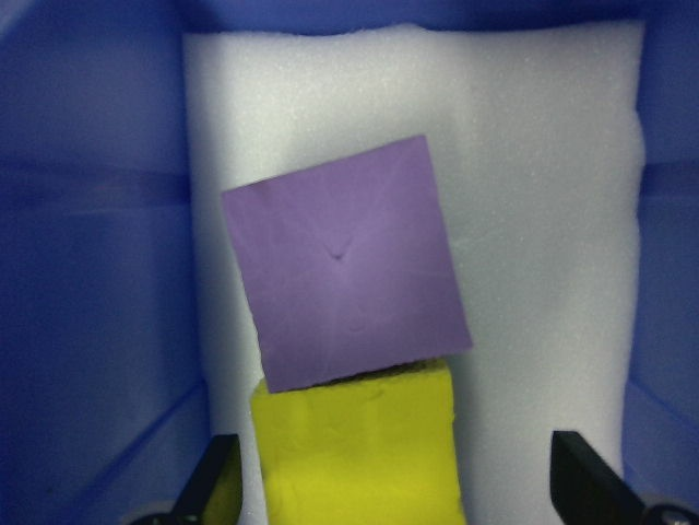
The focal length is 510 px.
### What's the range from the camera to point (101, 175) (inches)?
5.6

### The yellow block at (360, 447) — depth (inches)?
5.7

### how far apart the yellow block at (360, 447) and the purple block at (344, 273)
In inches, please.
2.0

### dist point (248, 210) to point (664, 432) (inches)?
6.2

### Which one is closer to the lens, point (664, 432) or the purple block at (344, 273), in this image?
purple block at (344, 273)

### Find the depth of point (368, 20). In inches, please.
7.3

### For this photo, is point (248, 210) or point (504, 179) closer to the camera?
point (248, 210)

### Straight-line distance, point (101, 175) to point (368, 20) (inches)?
4.3

